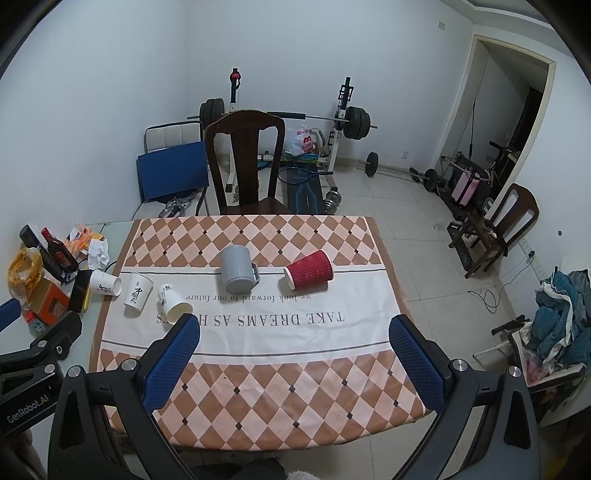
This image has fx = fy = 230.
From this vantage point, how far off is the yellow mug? Not in view.
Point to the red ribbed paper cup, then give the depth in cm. (309, 274), 57.9 centimetres
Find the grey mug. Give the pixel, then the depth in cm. (238, 274), 53.8 centimetres
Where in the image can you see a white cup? (174, 304)
